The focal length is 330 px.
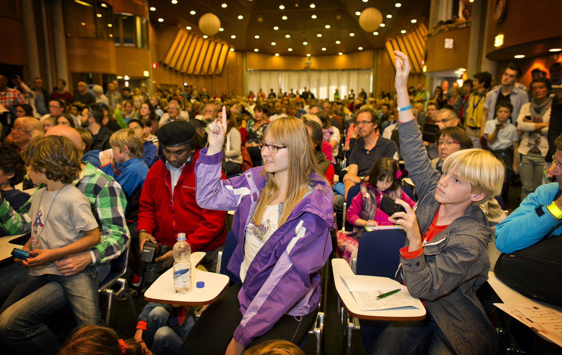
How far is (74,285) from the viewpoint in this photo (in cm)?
197

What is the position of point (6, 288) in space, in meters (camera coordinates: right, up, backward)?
(-1.76, -0.71, -2.09)

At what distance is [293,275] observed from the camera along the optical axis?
149cm

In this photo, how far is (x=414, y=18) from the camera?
1530 centimetres

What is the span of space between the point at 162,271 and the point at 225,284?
0.80 meters

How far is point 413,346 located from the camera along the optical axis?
1524mm

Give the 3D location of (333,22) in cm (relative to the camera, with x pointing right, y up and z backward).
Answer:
(285, 836, -1753)

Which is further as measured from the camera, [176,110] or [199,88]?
[199,88]

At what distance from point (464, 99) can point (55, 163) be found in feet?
23.7

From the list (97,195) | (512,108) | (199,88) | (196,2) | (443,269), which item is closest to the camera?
(443,269)

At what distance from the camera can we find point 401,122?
1.75m

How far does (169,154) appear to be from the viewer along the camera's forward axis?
2334 mm

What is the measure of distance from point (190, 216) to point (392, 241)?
1421 mm

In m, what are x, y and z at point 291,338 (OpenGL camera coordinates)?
(0.05, -0.76, -1.53)

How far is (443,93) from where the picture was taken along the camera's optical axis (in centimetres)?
928

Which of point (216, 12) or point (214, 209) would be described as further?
point (216, 12)

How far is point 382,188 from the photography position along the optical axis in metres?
2.75

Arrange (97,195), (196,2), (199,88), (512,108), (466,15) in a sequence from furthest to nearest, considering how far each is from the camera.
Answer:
(199,88)
(196,2)
(466,15)
(512,108)
(97,195)

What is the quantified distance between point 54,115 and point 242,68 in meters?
22.3

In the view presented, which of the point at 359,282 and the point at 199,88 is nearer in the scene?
the point at 359,282

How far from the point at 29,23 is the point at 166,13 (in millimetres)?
6641

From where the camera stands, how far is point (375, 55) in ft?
79.4

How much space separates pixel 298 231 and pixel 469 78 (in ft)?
35.6
